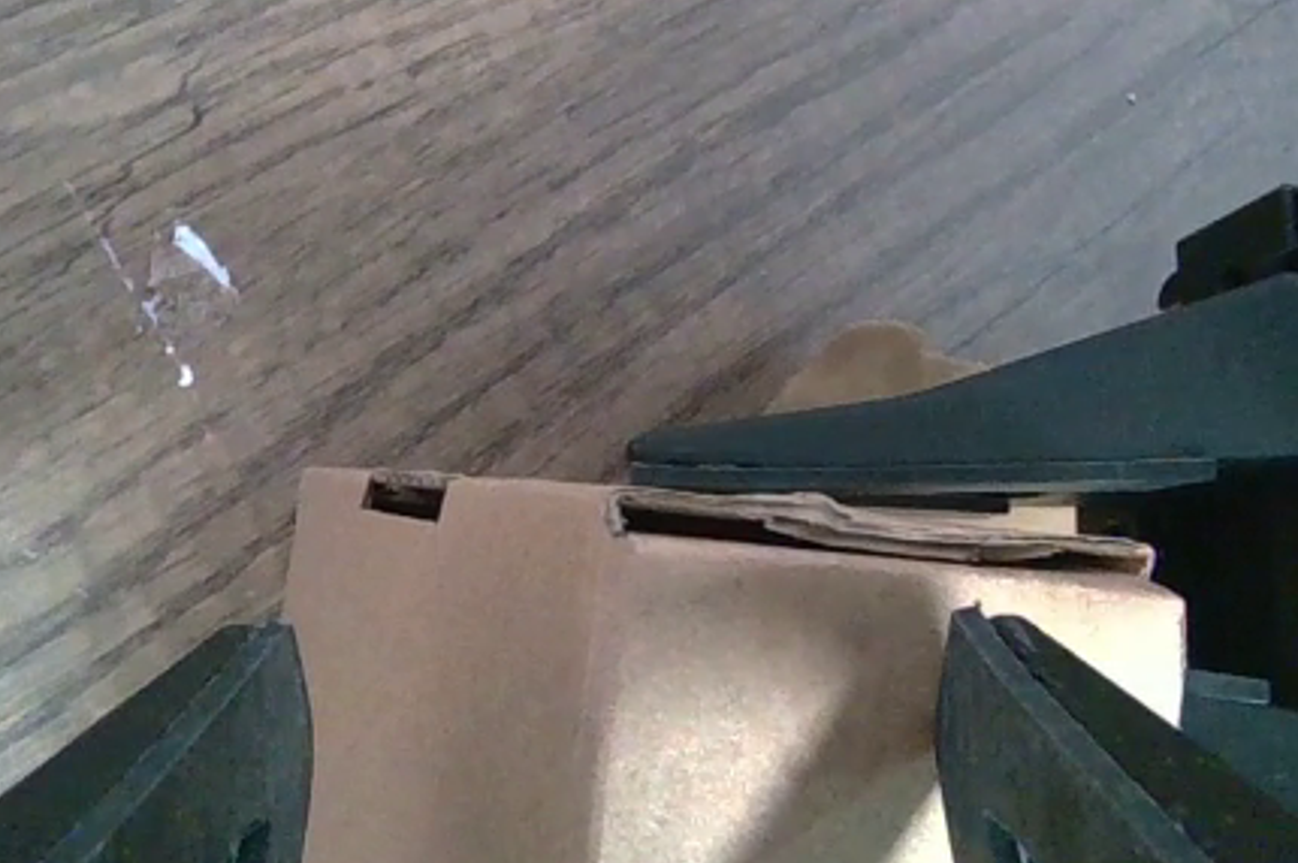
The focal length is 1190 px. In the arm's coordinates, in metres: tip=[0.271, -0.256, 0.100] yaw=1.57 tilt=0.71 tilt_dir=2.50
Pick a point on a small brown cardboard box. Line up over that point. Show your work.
Small brown cardboard box: pixel (626, 725)
Going straight down, the gripper lands at: (623, 691)
Offset right in the picture ≈ -0.002 m
Offset up in the picture ≈ -0.001 m
Picture right, in the arm's axes = (cos(yaw), sin(yaw)) = (cos(1.57), sin(1.57)) = (0.001, 1.000)
Picture up, in the arm's axes = (-sin(yaw), cos(yaw)) = (-1.000, 0.001)
Move = offset right · picture right + offset up · picture up = -0.002 · (0.001, 1.000) + (-0.001) · (-1.000, 0.001) = (0.001, -0.002) m
New position = tip + move = (0.271, -0.256) + (0.001, -0.002) = (0.272, -0.258) m
Length of the move = √(0.001² + (-0.002)²) = 0.002 m
Lined up before moving (within 0.02 m)? 0.002 < 0.02, so yes
